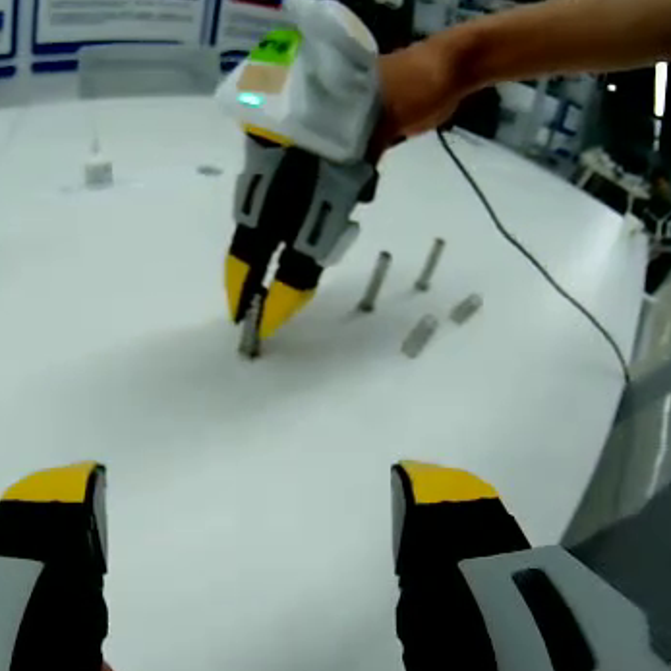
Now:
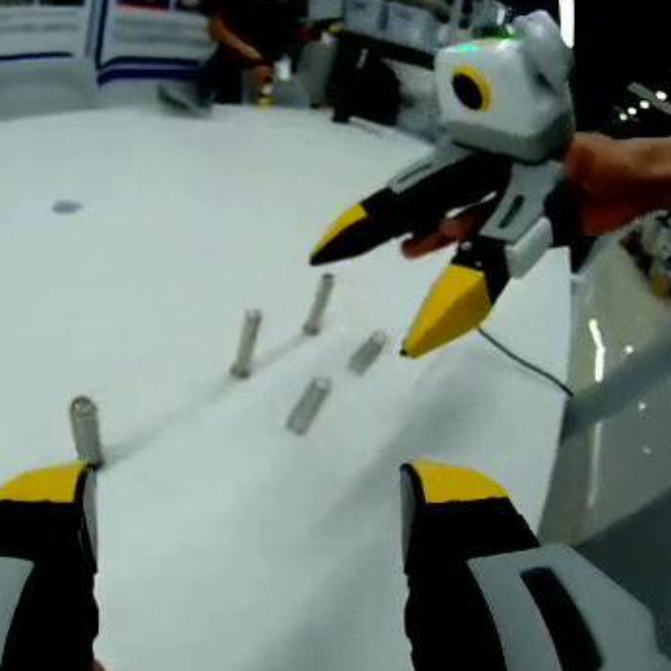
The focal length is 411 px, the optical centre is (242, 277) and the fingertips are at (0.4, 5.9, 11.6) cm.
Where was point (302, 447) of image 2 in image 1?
[409, 377]
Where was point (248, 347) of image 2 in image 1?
[375, 287]
